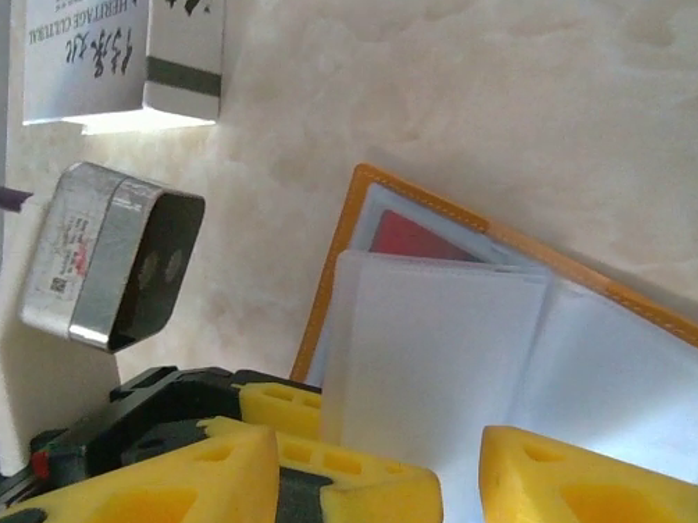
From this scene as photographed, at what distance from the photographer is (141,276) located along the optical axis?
0.435ft

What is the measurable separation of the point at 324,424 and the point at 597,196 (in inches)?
4.09

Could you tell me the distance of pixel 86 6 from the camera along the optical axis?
30.3 cm

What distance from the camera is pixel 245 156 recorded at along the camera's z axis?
27.4 centimetres

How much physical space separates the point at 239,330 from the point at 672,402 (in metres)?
0.20

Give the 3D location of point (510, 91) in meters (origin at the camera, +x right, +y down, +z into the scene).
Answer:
(0.053, -0.056, 0.175)

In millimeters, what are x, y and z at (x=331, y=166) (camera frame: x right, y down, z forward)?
(-7, -41, 233)

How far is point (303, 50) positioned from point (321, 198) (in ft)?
0.22

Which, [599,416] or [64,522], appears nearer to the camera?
[64,522]

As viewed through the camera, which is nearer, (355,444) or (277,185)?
(355,444)

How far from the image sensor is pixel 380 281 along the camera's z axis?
0.15 metres

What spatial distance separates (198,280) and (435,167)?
163 millimetres

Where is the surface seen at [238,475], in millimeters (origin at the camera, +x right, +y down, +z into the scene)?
(-15, 28, 74)

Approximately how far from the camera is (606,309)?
0.15 metres

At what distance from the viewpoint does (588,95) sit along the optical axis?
0.16 m

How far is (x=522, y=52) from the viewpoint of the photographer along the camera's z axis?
172 mm

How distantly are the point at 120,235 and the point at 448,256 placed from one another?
10.9 centimetres

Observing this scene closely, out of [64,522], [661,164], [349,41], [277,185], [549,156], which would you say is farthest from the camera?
[277,185]

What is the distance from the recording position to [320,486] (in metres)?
0.12

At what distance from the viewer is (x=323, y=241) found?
237mm

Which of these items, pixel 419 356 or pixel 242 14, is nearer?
pixel 419 356

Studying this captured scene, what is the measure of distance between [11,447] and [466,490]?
0.403ft

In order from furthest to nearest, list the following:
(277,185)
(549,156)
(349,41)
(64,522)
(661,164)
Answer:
(277,185)
(349,41)
(549,156)
(661,164)
(64,522)
